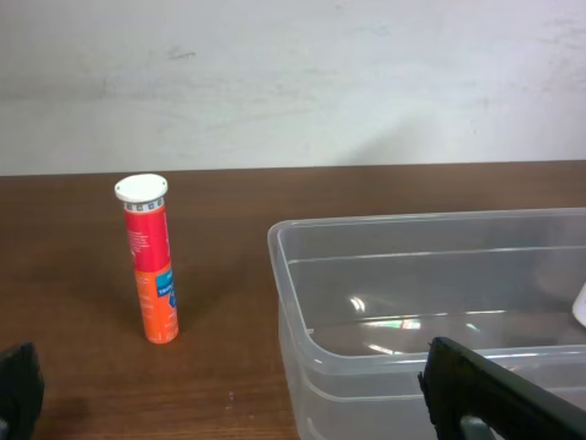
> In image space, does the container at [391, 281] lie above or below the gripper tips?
Above.
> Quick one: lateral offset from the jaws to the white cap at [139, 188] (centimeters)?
Left by 6.4 centimeters.
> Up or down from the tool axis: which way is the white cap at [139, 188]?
Down.
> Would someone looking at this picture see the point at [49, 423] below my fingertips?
Yes.
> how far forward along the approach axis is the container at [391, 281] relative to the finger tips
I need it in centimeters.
19.9 centimeters.
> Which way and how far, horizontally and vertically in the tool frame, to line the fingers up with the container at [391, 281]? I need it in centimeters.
Right by 12.7 centimeters, down by 11.5 centimeters.
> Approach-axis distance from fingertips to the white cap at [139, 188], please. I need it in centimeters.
17.5 centimeters.
